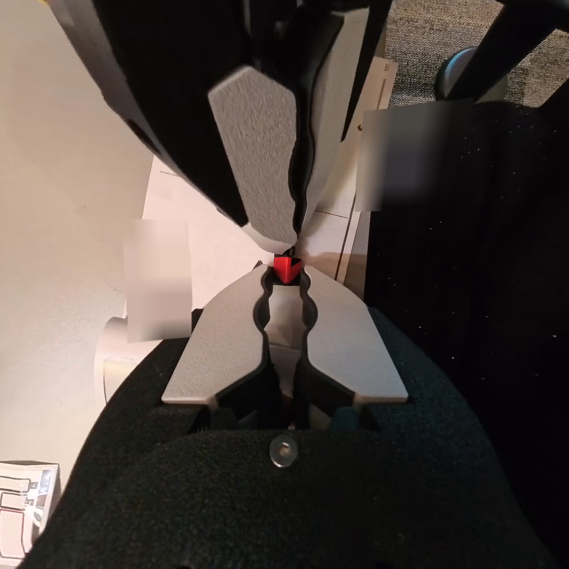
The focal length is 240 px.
### Let me know the depth of the instruction booklet at <215, 243>. Reply in plain English.
The instruction booklet at <215, 243> sits 5.6 in from the camera.

### Is the surface at <517, 88> located more distant from the camera compared to the surface at <10, 412>?
Yes.

### What's the camera depth reading for the surface at <388, 343>? Reply in plain English.
The depth of the surface at <388, 343> is 3.1 in.

### Between the surface at <44, 507> and the surface at <338, 554>, which is nearer the lens? Reply in plain English.
Of the two, the surface at <338, 554> and the surface at <44, 507>, the one nearest the camera is the surface at <338, 554>.

### Guess how far the surface at <220, 265> is from the lens. Reply in plain English.
The surface at <220, 265> appears at a camera distance of 5.6 in.

### Compute the norm of the vector from the instruction booklet at <215, 243> to the surface at <10, 412>. Reply in plain English.
Going straight from the instruction booklet at <215, 243> to the surface at <10, 412> covers 6.2 in.

### Find the real distance, not the image one, between the surface at <338, 554> and the surface at <517, 88>. Reply in plain English.
The straight-line distance between the surface at <338, 554> and the surface at <517, 88> is 52.8 in.

